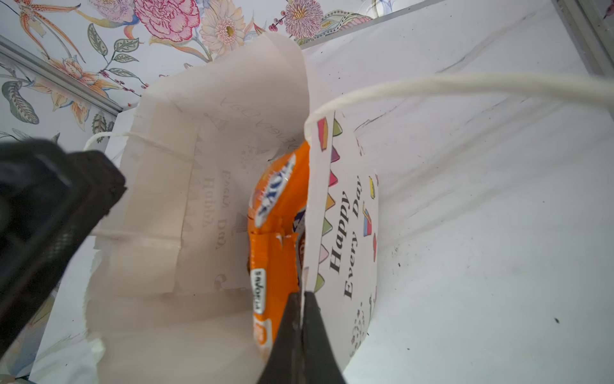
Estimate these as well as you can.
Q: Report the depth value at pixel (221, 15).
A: 494 mm
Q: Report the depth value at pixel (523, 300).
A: 246 mm
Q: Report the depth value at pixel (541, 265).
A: 249 mm
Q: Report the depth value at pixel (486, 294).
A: 259 mm
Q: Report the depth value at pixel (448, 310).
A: 267 mm
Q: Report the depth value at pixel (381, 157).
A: 358 mm
